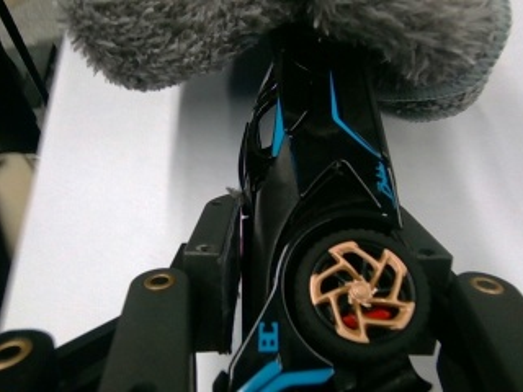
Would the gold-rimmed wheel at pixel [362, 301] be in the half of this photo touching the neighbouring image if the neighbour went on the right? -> yes
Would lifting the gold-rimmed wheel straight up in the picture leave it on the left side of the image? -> no
